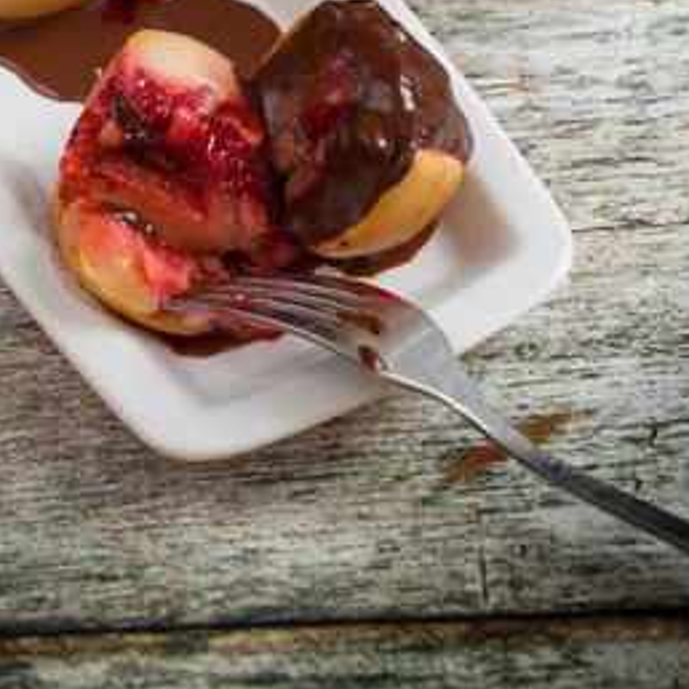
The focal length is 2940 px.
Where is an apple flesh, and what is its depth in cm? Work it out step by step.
Location: (164, 182)
Endpoints: (153, 327), (174, 33)
Size in the image = √((174 - 153)² + (327 - 33)²) = 295 px
Actual size ≈ 6.6 cm
Depth = focal length × actual size / size in the image = 2940 × 6.6 / 295 = 65.8 cm
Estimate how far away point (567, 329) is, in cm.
67.7
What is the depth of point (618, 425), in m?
0.661
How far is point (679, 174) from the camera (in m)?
0.704
